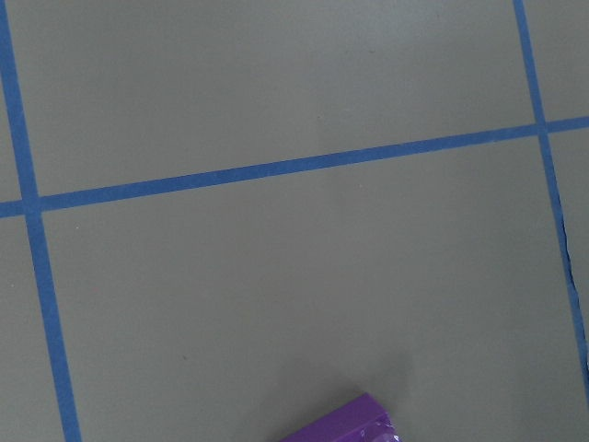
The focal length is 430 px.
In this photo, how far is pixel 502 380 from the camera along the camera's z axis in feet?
1.129

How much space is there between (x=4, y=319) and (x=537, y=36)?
0.460 meters

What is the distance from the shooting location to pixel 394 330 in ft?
1.074

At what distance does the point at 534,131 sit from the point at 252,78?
0.239 meters

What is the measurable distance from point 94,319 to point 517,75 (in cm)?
37.8

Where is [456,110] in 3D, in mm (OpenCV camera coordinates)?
(130, -92, 345)

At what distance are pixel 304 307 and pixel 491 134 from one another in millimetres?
208

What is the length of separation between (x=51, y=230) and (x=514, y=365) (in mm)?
362

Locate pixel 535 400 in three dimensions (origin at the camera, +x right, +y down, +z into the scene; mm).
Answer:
(197, 145, 349)

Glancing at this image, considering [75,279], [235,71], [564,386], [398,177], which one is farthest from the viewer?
[564,386]

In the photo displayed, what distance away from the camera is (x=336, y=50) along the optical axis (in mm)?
327

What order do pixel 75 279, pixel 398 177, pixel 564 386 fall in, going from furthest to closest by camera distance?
pixel 564 386, pixel 398 177, pixel 75 279

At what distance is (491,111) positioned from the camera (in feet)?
1.155

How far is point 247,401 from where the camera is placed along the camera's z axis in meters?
0.302

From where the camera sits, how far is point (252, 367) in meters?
0.304

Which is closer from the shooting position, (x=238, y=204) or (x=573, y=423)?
(x=238, y=204)

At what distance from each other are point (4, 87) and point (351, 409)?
322mm

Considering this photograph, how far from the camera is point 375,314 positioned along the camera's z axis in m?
0.325

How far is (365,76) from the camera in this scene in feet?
1.085

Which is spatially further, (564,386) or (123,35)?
(564,386)

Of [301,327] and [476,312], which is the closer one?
[301,327]

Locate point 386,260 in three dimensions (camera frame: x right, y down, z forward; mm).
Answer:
(71, 28, 328)

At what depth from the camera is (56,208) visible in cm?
28.2
